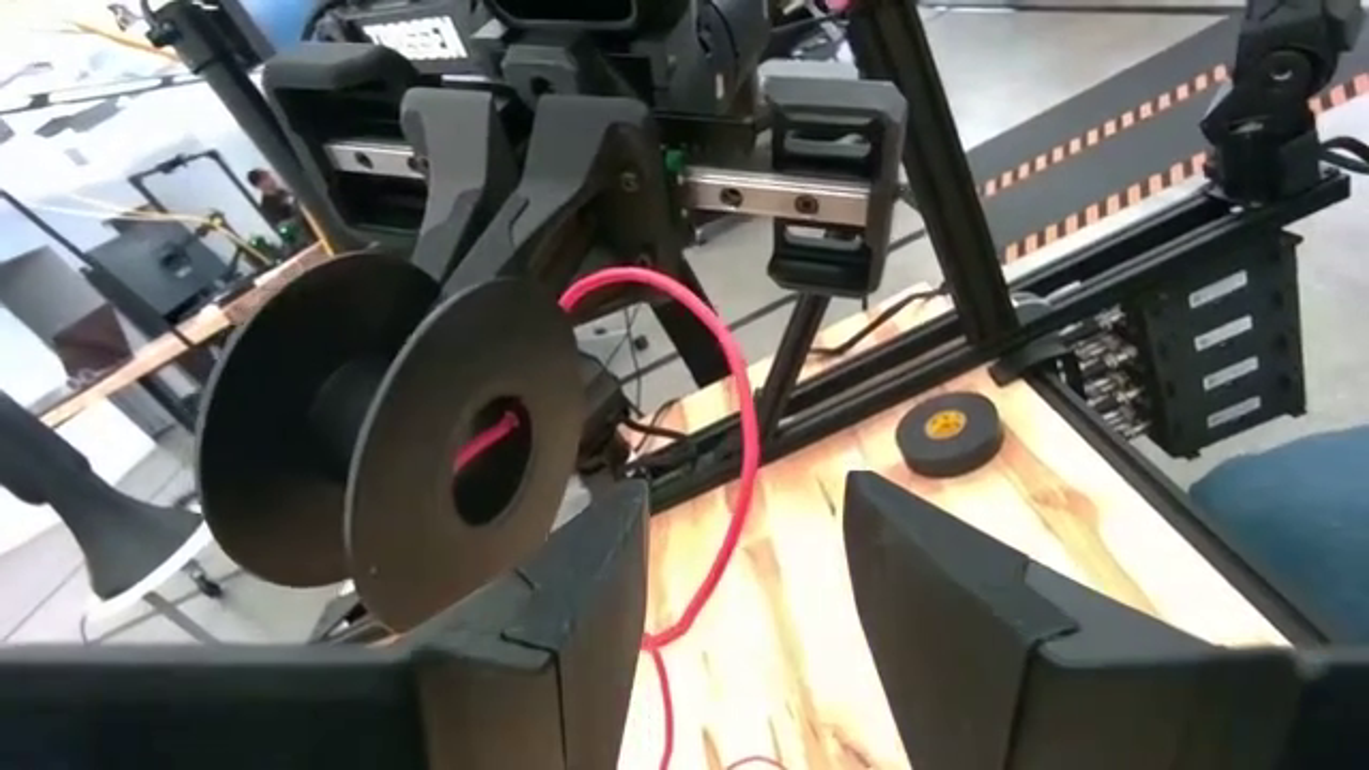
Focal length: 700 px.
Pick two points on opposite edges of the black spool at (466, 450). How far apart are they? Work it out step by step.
True span: about 6.6 cm
Edge pixels: (394, 628), (535, 284)
Span in the image = sqrt((535 - 394)^2 + (628 - 284)^2) = 372 px
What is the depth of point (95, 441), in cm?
344.2
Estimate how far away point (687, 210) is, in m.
0.194
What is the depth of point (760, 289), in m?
2.673
